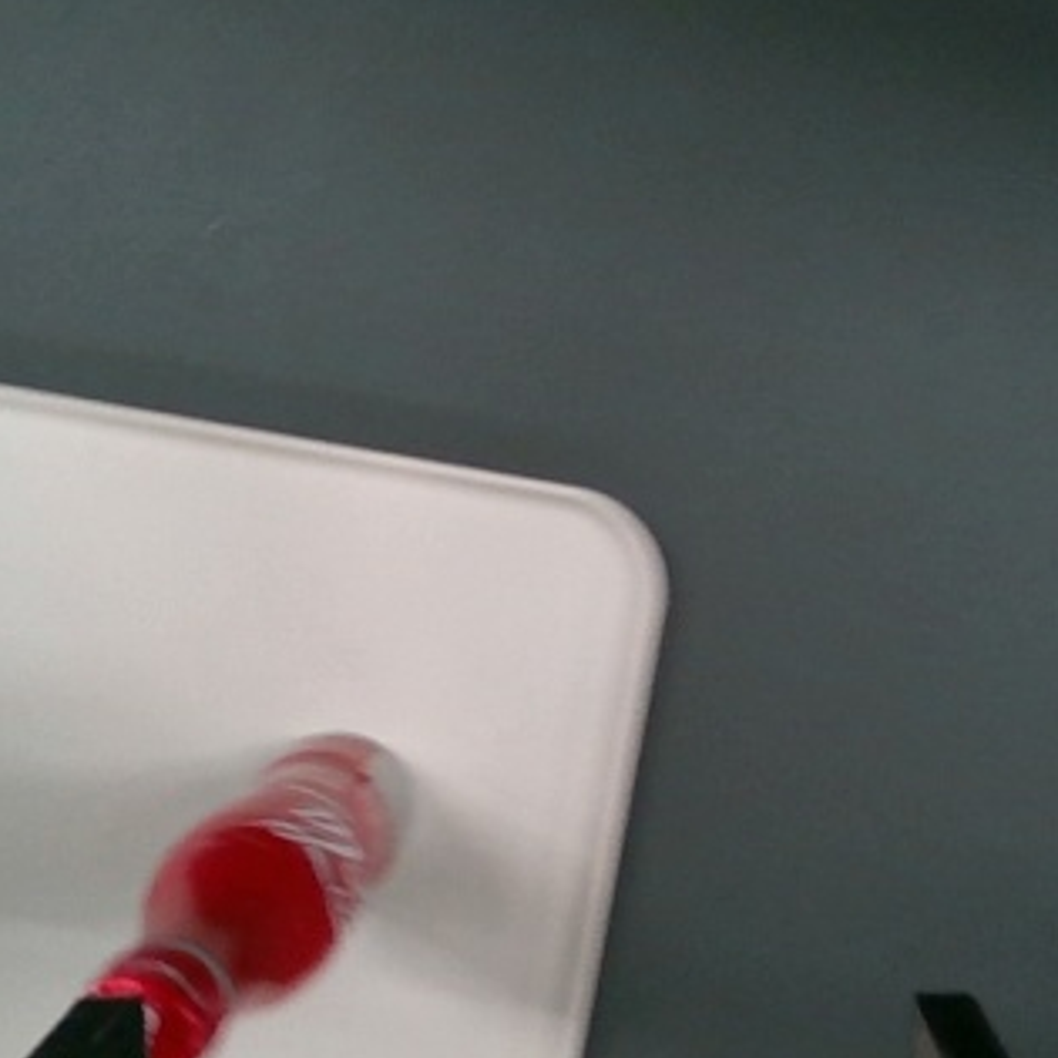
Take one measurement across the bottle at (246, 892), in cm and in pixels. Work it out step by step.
Actual size ≈ 4.6 cm
Opposite edges: (195, 832), (312, 970)
Size in pixels = sqrt((312 - 195)^2 + (970 - 832)^2) = 181 px
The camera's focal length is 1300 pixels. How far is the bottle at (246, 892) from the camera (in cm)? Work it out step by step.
Distance from the camera = focal length * actual size / size in pixels = 1300 * 4.6 / 181 = 33.0 cm
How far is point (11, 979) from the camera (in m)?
0.445
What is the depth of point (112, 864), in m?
0.443
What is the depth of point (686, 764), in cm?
44.2
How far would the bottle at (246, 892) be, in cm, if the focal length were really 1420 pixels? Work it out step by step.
Distance from the camera = focal length * actual size / size in pixels = 1420 * 4.6 / 181 = 36.1 cm
